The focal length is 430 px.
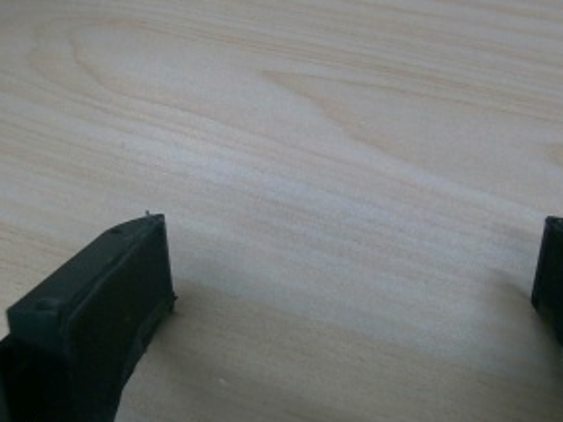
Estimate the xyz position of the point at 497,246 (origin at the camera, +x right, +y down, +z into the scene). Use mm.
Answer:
(54, 9, 103)

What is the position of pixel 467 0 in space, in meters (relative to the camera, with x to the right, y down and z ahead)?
(0.067, -0.075, 0.147)

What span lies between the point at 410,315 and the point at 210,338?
46mm

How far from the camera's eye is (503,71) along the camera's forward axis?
0.130m

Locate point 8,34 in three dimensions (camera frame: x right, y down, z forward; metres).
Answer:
(-0.093, -0.061, 0.153)

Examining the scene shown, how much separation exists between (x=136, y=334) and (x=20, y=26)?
0.133 metres

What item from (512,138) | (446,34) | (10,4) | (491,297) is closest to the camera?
(491,297)

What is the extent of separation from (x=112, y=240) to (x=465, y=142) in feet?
0.312

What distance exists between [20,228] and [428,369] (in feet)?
0.350

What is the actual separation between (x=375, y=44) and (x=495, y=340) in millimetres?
98

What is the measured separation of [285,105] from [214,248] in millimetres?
50

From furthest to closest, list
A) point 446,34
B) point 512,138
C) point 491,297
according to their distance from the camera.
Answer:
point 446,34
point 512,138
point 491,297

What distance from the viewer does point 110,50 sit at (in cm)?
14.6

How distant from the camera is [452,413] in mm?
86

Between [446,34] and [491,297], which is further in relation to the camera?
[446,34]

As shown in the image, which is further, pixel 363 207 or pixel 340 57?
pixel 340 57

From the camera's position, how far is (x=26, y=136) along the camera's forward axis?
5.13 inches

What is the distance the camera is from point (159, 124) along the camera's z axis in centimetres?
12.9

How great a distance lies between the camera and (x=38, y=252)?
112 mm

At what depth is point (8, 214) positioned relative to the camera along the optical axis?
11.8 cm

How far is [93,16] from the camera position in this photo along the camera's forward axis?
15.4 centimetres

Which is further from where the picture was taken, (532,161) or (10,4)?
(10,4)

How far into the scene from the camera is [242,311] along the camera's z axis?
0.329 ft
